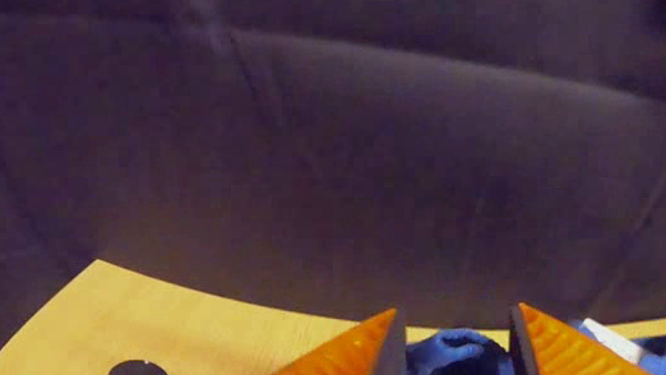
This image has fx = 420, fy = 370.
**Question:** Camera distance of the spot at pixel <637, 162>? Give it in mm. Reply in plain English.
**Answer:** It's roughly 258 mm from the lens.

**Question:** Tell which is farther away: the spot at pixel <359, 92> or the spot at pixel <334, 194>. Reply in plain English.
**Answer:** That's the spot at pixel <334, 194>.

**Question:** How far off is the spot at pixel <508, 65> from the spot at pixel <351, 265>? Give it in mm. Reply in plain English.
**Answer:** Around 262 mm, point to point.

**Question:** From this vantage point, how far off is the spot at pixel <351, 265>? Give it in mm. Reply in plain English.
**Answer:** The depth is 401 mm.

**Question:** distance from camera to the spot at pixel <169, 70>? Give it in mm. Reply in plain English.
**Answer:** The camera is 292 mm from the spot at pixel <169, 70>.

